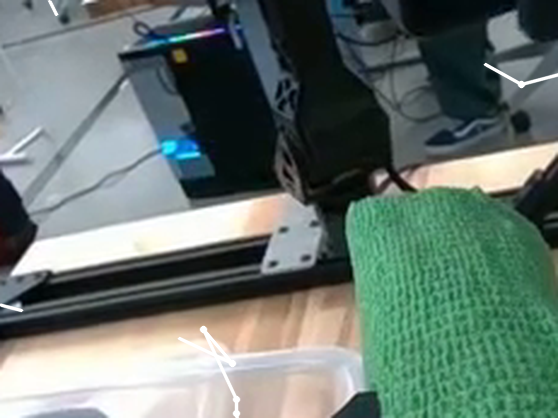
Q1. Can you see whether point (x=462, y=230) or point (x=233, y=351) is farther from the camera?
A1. Point (x=233, y=351).

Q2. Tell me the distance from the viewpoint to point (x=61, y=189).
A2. 318.8 centimetres.

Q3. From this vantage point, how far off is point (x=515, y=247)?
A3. 11.0 centimetres.

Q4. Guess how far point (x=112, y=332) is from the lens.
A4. 73.8 centimetres.

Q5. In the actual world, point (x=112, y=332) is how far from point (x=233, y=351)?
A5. 14.2 centimetres.

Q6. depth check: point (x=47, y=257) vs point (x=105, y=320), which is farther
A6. Point (x=47, y=257).

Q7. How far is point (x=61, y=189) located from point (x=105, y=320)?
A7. 252.2 centimetres.

